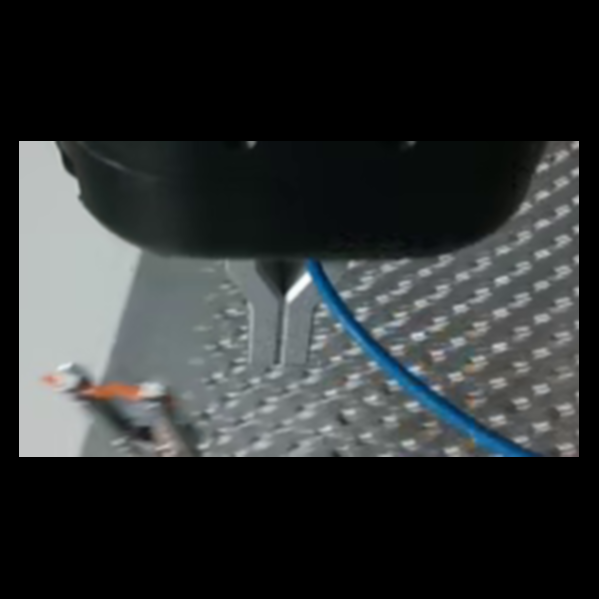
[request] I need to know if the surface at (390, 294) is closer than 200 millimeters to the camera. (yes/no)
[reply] no
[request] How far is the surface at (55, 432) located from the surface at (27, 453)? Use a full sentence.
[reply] The estimated distance from the surface at (27, 453) to the surface at (55, 432) is 18 millimeters.
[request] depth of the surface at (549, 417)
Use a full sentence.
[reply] The distance from the camera to the surface at (549, 417) is 362 millimeters.
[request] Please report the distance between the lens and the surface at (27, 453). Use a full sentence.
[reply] The picture puts the surface at (27, 453) at a depth of 372 millimeters.
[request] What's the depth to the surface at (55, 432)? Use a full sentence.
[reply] Along the camera's viewing axis, the surface at (55, 432) is 377 millimeters out.
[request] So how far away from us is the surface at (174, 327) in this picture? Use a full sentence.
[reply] Along the camera's viewing axis, the surface at (174, 327) is 397 millimeters out.
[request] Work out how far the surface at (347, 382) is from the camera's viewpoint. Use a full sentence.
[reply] From where the picture was taken, the surface at (347, 382) is about 375 millimeters away.
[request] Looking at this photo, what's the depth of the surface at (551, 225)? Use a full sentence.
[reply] The distance from the camera to the surface at (551, 225) is 417 millimeters.
